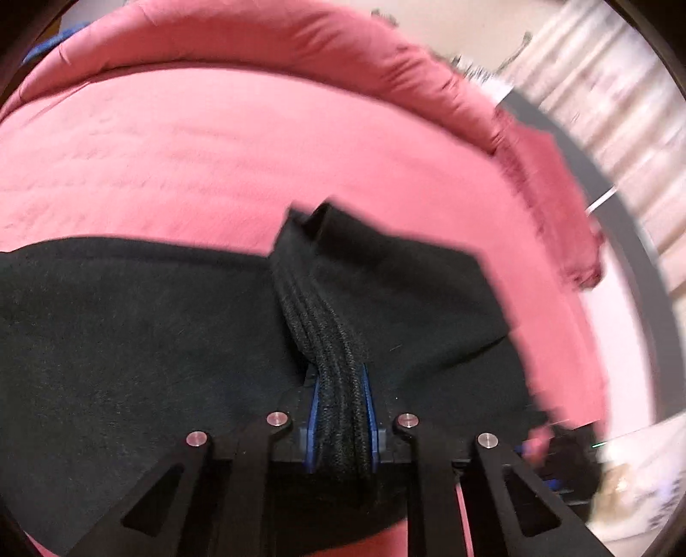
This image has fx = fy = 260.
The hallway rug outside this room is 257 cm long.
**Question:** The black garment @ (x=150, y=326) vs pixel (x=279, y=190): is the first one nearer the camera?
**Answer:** yes

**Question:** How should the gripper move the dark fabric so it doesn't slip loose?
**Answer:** Keep a firm hold on the pinched fold and lift it slowly and smoothly.

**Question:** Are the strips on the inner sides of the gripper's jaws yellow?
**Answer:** No, the strips on the inner sides of the jaws are blue.

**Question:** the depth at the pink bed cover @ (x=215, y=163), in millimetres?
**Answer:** Around 224 mm.

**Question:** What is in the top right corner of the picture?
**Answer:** It looks like a pale, pleated curtain.

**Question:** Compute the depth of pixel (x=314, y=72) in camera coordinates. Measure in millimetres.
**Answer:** It's roughly 458 mm from the lens.

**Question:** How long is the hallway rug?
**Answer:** 257 cm

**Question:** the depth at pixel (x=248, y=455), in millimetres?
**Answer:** Depth: 59 mm.

